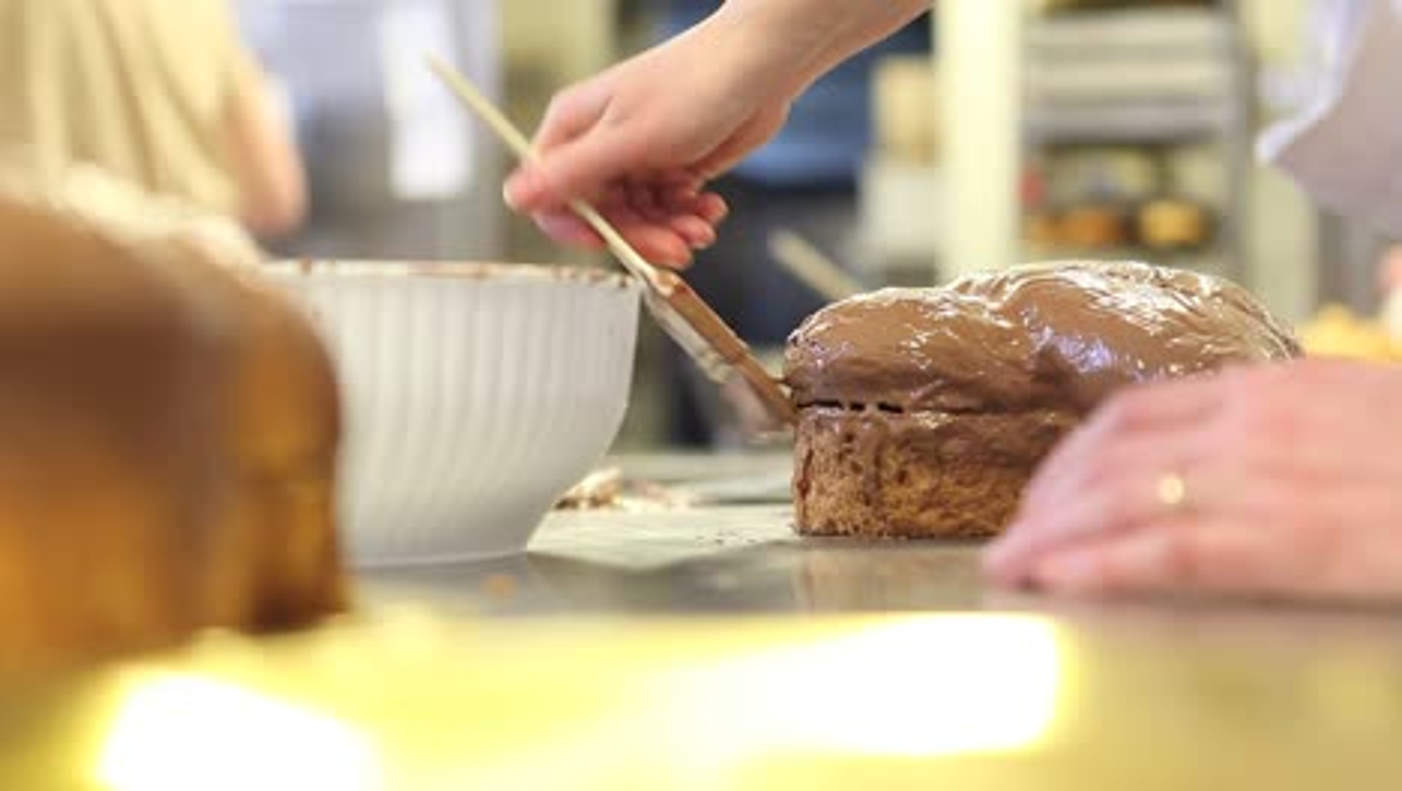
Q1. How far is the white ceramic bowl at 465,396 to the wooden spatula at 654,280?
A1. 17 centimeters

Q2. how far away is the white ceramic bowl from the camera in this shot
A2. 132 centimeters

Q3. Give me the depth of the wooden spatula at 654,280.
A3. 146 centimeters

